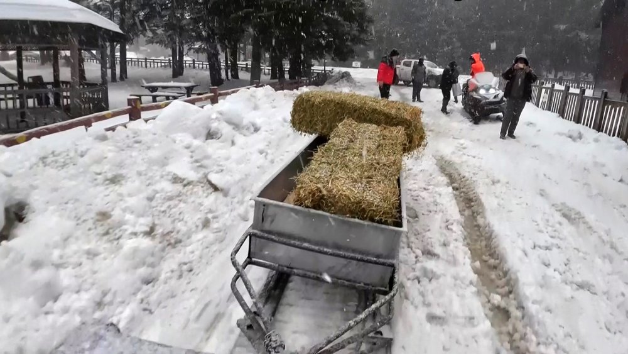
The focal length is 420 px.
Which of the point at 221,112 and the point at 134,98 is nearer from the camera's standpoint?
the point at 134,98

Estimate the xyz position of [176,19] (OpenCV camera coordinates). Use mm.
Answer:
(-7548, -8597, 22828)

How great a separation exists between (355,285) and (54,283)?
291cm

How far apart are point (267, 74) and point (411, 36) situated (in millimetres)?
19308

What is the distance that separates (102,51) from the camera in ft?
47.5

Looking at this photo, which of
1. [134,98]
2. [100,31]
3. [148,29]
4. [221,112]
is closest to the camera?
[134,98]

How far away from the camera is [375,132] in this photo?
583cm

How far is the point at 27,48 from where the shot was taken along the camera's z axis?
44.8ft

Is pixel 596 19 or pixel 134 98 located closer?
pixel 134 98

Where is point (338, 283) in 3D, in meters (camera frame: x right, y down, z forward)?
(0.21, 0.94, 3.67)

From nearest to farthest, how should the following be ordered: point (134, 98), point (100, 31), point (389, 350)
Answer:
1. point (389, 350)
2. point (134, 98)
3. point (100, 31)

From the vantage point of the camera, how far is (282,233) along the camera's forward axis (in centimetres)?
374

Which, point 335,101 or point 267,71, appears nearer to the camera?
point 335,101

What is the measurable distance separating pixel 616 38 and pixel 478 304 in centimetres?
2067

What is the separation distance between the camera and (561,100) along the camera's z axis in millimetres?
13742

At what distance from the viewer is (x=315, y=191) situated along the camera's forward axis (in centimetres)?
367

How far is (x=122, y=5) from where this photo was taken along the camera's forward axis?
26.9 m

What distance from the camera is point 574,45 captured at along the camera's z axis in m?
39.5

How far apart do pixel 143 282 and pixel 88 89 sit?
10.4 meters

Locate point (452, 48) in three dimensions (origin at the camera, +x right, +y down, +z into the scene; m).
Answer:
(15.43, -14.35, 46.47)

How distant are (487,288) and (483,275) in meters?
0.29

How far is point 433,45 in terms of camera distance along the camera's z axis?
156 ft

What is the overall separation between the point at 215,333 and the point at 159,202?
110 inches
